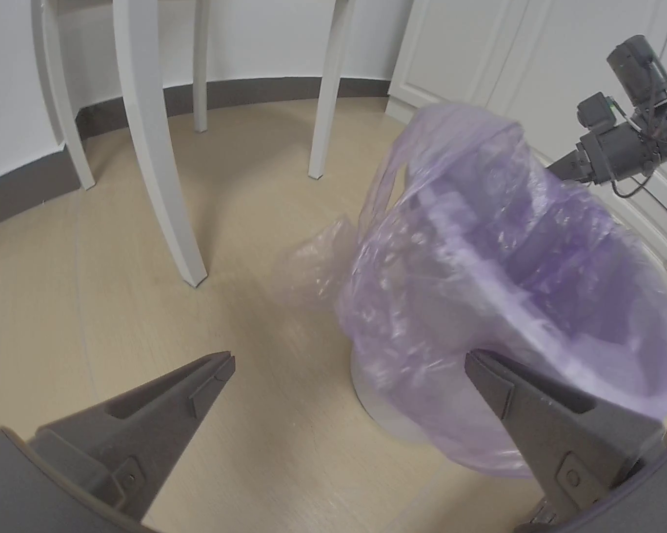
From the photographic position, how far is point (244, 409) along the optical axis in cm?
24.5

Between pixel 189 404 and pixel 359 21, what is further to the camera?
pixel 359 21

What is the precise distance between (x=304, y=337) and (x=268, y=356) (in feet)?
0.163

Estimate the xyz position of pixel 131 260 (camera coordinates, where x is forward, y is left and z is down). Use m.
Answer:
(0.318, 0.299, 0.000)

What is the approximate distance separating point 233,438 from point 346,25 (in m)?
0.581

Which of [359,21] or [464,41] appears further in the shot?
[359,21]

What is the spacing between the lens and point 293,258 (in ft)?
1.253

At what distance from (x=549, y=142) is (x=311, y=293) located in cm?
78.4

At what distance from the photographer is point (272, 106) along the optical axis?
0.769m

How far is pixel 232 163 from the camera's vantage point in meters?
0.507

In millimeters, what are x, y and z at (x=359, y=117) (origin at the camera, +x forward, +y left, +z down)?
(845, -97, -559)

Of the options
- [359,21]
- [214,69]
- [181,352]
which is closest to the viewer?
[181,352]

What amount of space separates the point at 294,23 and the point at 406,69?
0.442 m

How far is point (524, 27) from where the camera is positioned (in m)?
0.397

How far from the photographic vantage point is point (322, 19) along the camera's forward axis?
2.109 feet

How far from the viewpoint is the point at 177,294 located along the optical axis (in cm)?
30.7

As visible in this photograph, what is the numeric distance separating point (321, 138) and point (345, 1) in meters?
0.252

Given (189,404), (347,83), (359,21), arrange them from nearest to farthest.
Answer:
(189,404) → (359,21) → (347,83)

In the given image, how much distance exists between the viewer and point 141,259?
323 mm

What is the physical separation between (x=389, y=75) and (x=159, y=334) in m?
1.377

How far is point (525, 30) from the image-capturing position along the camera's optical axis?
1.312 ft

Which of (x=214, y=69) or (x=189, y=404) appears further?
(x=214, y=69)

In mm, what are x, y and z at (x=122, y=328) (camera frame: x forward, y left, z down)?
(260, 261, 85)
